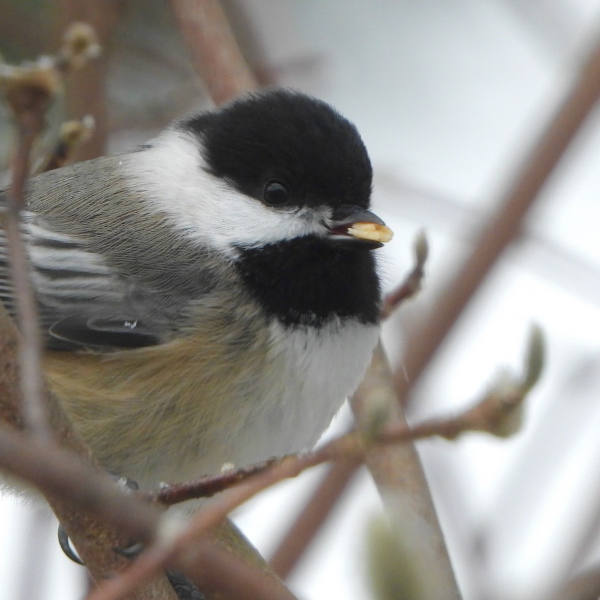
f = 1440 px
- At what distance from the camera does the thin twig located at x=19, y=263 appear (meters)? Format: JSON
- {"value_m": 0.181}
